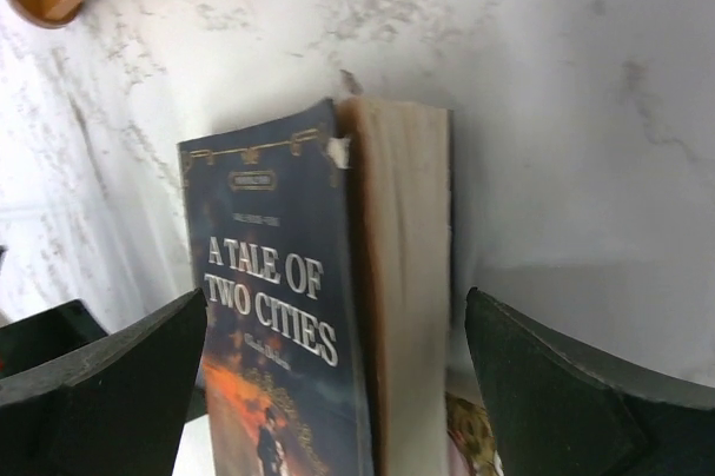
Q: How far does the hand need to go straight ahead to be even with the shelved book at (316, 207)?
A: 1.4 centimetres.
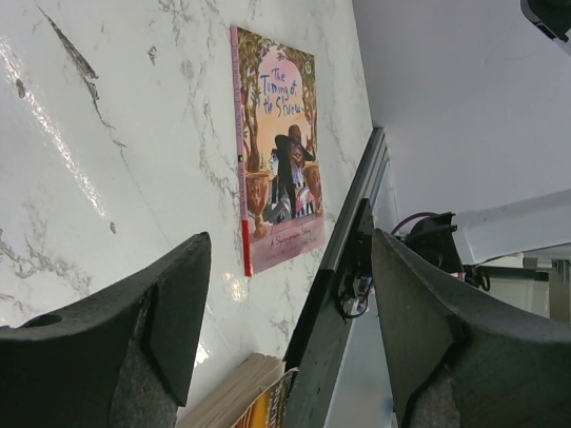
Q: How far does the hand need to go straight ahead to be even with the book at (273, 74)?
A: 22.8 centimetres.
